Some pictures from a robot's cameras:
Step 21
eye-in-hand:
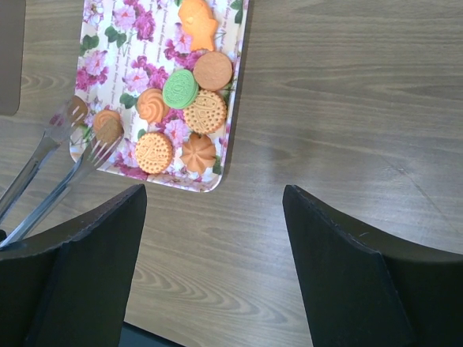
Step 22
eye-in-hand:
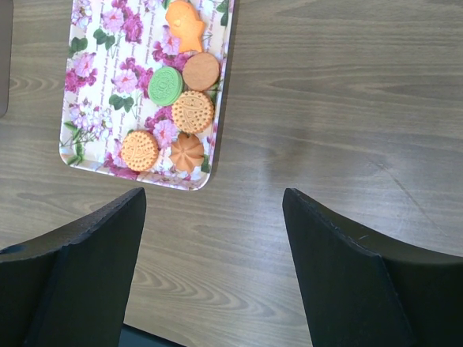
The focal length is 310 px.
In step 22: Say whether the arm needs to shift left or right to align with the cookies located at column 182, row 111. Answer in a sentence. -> The cookies located at column 182, row 111 are positioned to the gripper's left.
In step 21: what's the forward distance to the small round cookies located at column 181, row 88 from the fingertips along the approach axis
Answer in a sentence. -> The remaining forward travel before the fingers are even with the small round cookies located at column 181, row 88 is 7.4 inches.
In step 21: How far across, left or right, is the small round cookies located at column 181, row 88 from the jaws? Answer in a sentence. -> Laterally, the small round cookies located at column 181, row 88 lie away from the gripper tips by 1.3 inches left.
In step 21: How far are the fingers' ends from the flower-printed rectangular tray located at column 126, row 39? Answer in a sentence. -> The flower-printed rectangular tray located at column 126, row 39 sits 11.7 inches from the gripper's fingertips.
